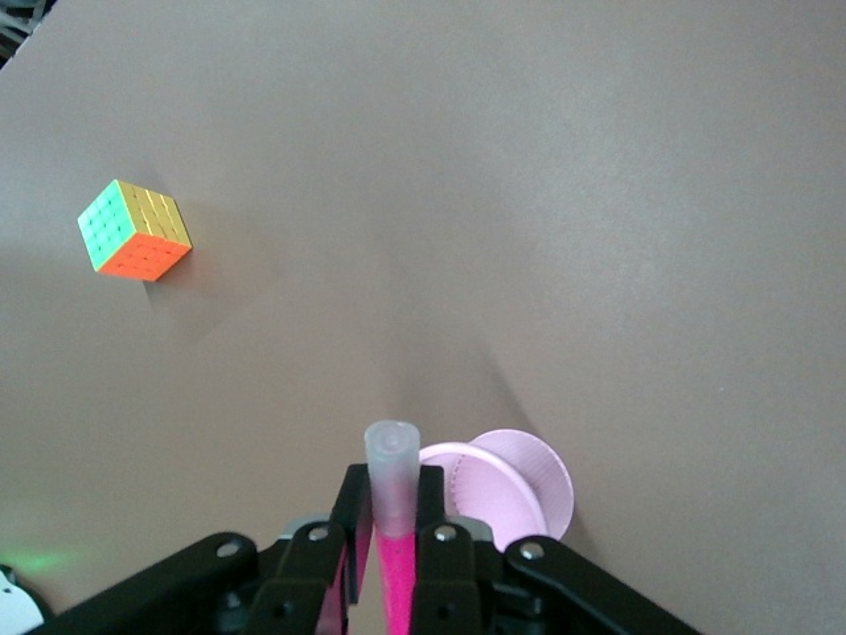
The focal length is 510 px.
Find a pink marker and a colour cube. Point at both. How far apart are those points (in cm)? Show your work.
Pink marker: at (391, 465), depth ≈ 14.7 cm
Colour cube: at (134, 230), depth ≈ 42.3 cm
Gap in the image plane ≈ 26.1 cm
Depth gap = 42.3 − 14.7 = 27.6 cm
Distance = √(gap in the image plane² + depth gap²) = √(26.1² + 27.6²) = 38.0 cm
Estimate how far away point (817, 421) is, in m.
0.272
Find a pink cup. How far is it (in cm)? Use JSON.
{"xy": [517, 479], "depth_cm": 24.1}
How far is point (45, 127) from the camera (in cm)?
58.7
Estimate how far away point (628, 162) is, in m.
0.321
